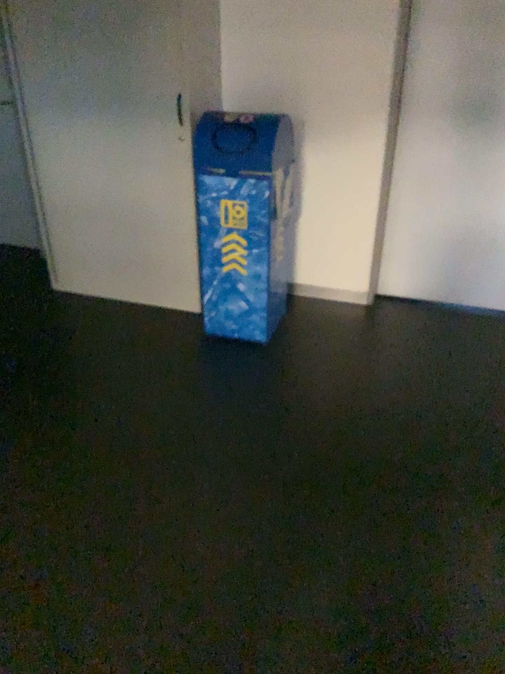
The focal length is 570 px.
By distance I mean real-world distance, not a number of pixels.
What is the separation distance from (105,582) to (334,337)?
1731mm

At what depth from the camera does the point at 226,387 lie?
8.54 feet

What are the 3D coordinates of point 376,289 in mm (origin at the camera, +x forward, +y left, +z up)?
(3449, -759, 244)

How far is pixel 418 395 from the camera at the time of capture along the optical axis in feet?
8.32

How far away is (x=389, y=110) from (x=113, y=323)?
1.83 meters

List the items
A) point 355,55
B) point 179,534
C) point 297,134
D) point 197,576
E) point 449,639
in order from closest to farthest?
point 449,639 → point 197,576 → point 179,534 → point 355,55 → point 297,134

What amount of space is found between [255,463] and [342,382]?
0.69 meters

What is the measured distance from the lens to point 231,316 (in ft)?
9.62

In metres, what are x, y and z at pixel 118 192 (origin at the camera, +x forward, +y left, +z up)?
(3.07, 0.72, 0.74)

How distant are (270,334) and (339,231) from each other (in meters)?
0.74

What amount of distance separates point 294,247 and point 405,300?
29.0 inches

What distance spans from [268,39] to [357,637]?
2659mm

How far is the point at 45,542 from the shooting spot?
1.81m

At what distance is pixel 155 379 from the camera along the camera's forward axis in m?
2.64

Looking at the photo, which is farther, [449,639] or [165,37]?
[165,37]

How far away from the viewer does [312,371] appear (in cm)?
271

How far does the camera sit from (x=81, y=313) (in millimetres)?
3236

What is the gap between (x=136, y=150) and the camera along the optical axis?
2.92 meters

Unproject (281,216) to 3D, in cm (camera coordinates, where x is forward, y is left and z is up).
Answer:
(300, -16, 60)

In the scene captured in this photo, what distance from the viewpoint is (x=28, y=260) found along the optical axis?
3990 millimetres

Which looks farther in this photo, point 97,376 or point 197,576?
point 97,376

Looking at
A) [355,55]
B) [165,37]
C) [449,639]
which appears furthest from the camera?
[355,55]

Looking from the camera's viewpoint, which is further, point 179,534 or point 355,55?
point 355,55
